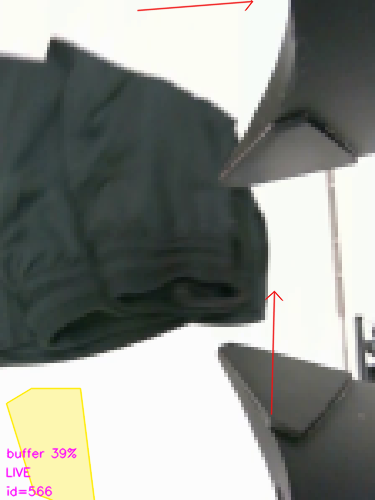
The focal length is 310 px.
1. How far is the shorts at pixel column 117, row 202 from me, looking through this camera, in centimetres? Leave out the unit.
25.8
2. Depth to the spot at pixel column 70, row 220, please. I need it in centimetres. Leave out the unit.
24.1
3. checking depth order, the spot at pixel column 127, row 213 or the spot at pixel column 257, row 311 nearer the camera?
spot at pixel column 127, row 213
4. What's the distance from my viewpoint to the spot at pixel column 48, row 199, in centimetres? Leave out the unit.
24.2
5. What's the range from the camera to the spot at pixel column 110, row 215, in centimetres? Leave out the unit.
25.1
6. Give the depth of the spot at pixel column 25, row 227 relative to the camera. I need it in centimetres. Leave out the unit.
23.0
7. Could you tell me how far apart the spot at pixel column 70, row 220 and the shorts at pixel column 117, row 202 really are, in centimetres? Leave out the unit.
4.1
